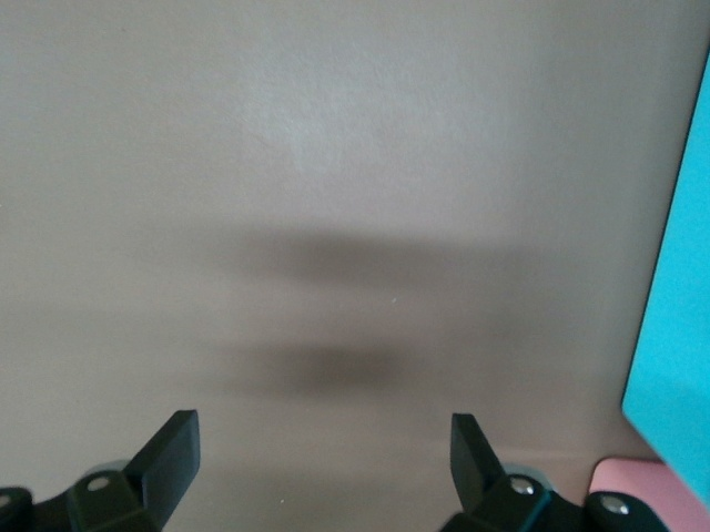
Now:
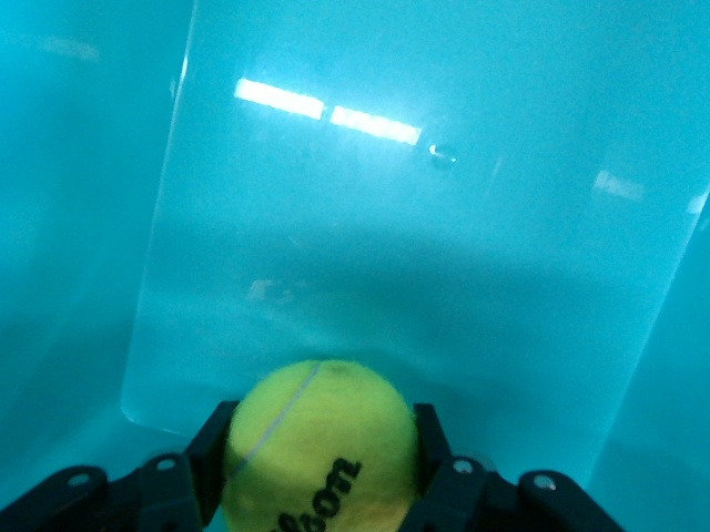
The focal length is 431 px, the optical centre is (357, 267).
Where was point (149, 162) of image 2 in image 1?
[675, 252]
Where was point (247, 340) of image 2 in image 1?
out of view
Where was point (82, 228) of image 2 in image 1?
[690, 302]
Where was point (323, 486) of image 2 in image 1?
out of view
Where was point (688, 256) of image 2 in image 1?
out of view
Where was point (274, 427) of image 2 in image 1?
out of view
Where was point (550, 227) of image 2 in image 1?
out of view
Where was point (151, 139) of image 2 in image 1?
[680, 238]
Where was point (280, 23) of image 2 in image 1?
out of view
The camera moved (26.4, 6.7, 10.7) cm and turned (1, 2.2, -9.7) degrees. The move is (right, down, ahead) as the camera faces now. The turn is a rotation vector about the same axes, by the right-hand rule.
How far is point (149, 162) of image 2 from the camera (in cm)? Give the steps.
Same point in image 1: (675, 252)
Lens distortion: small
Corrected for the turn = (675, 252) rotated by (-1, -2.2, 9.7) degrees = (648, 311)
Parallax in x = 648 − 149 = 499 px
Pixels from centre = 648 − 357 = 291 px
Depth = (focal length × move right − pixels from centre × move ahead) ÷ parallax = (431 × 26.4 − 291 × 10.7) ÷ 499 = (11378.4 − 3113.7) ÷ 499 = 8264.7 ÷ 499 = 16.6 cm
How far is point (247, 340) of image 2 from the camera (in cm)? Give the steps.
Same point in image 1: out of view, so can't triangulate
Depth by eye ≈ 18.5 cm
